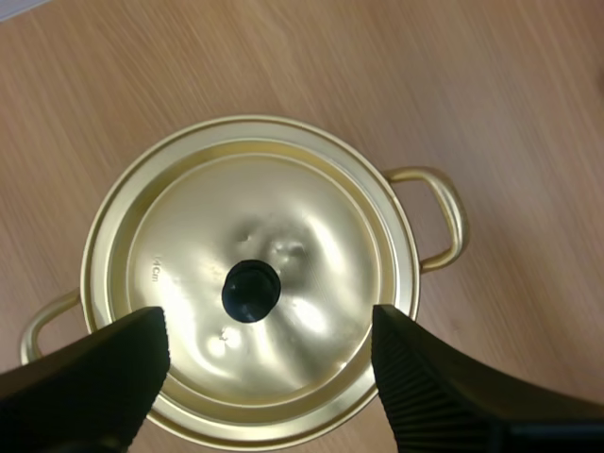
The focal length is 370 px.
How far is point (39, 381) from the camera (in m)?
0.066
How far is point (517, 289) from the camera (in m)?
0.262
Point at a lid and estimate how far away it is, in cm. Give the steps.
Pixel: (250, 226)
Opposite edges: (161, 142), (348, 417)
Size in the image = √((348 − 161)² + (417 − 142)²) = 333 px
True size ≈ 16.7 cm
Distance = focal length × true size ÷ size in the image = 370 × 16.7 ÷ 333 = 18.6 cm
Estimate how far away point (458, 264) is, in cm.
26.0
